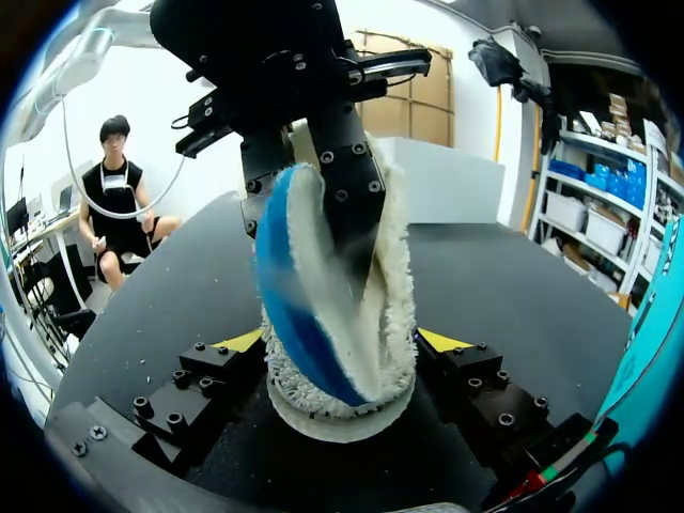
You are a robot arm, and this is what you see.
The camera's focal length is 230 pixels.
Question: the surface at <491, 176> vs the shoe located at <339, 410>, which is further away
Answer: surface at <491, 176>

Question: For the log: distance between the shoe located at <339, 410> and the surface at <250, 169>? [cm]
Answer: 10.6

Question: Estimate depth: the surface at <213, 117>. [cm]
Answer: 7.9

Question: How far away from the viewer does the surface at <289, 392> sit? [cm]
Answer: 7.4

